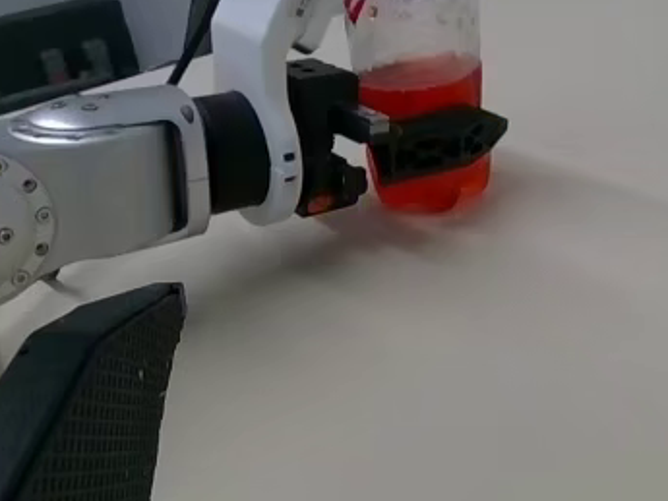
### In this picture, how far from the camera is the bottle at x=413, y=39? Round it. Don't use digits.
thirty-four centimetres

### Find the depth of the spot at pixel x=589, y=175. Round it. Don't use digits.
forty-one centimetres

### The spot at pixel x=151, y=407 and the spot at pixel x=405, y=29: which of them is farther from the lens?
the spot at pixel x=405, y=29

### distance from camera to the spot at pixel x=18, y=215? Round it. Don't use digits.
twenty-seven centimetres

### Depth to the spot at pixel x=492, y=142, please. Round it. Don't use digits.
thirty-seven centimetres

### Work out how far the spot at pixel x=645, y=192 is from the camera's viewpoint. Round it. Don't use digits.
thirty-eight centimetres

